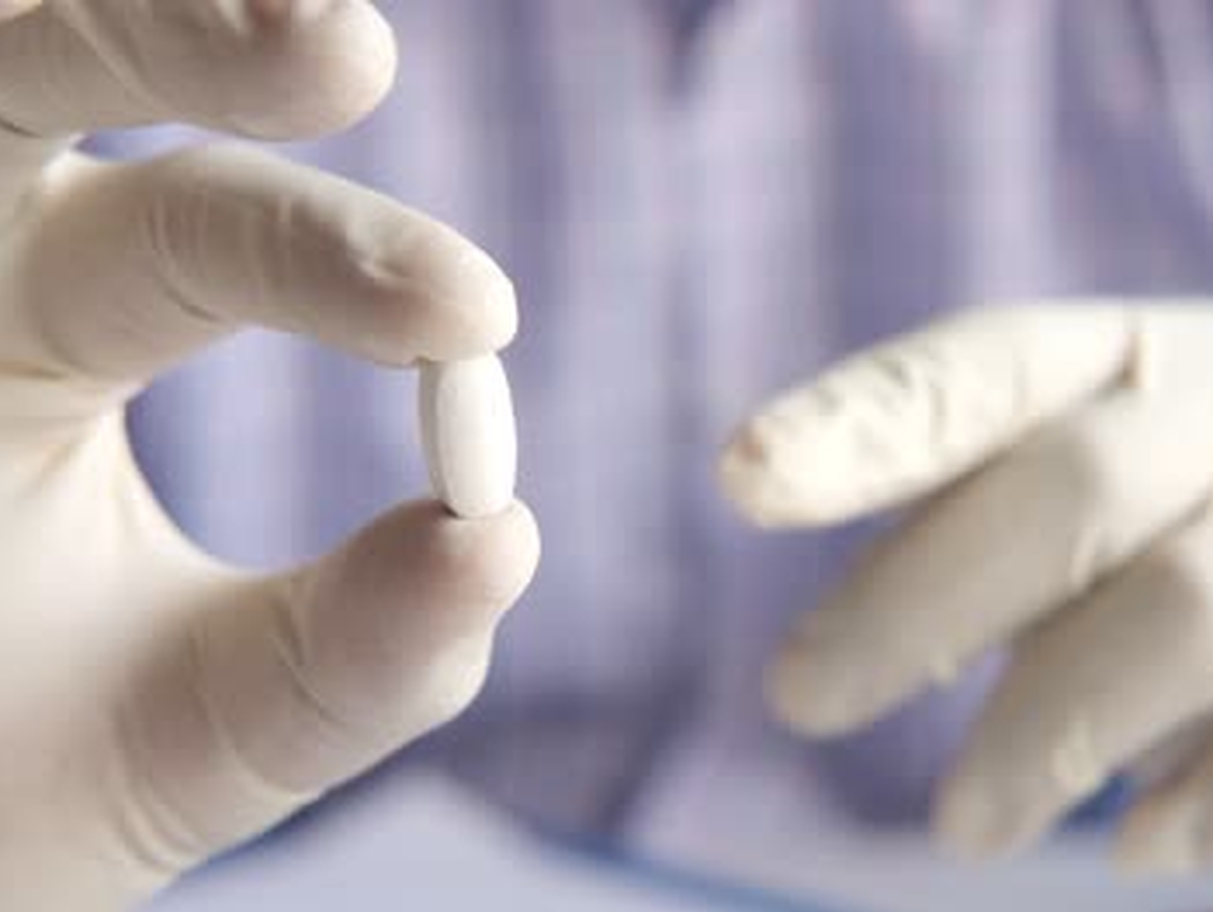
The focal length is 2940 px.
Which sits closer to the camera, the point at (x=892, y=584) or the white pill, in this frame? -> The white pill.
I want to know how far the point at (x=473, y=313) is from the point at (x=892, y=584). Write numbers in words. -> Eighteen centimetres.
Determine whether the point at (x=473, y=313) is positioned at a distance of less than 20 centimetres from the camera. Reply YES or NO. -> NO.
